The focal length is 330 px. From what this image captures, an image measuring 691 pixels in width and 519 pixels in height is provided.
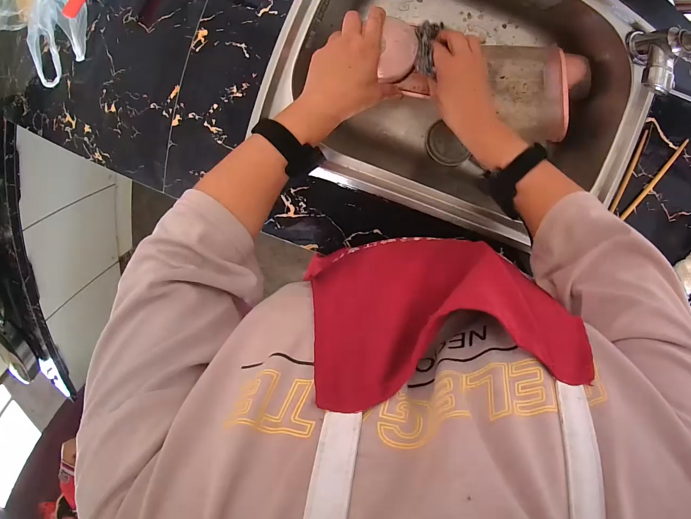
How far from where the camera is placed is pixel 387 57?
0.322 metres

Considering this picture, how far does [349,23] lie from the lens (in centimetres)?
30.0

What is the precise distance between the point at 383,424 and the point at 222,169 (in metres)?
0.242

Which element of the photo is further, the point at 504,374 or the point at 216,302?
the point at 216,302

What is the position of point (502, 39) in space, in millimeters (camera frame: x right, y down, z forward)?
(254, -386, 432)

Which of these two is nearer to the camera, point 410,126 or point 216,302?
point 216,302

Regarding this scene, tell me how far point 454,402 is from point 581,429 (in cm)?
6.9

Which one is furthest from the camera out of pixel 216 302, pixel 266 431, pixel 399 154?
pixel 399 154

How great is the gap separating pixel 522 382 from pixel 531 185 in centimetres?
21.3

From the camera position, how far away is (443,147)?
51.0 cm

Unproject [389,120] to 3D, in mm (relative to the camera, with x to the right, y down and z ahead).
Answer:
(70, -243, 541)

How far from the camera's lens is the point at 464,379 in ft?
0.529

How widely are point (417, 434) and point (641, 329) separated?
6.34 inches

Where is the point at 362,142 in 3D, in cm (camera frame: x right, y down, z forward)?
(2.4, -19.7, 53.7)

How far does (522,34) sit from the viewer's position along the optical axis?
1.365 ft

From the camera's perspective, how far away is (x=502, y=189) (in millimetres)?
349

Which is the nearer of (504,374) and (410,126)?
(504,374)

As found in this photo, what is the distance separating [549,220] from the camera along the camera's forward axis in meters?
0.261

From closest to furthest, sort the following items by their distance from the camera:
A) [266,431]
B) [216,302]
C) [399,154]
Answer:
1. [266,431]
2. [216,302]
3. [399,154]

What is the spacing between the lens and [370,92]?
1.045 feet

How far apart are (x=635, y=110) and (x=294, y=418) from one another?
1.699 feet

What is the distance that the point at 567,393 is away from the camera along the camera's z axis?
0.449ft

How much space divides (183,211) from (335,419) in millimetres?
200
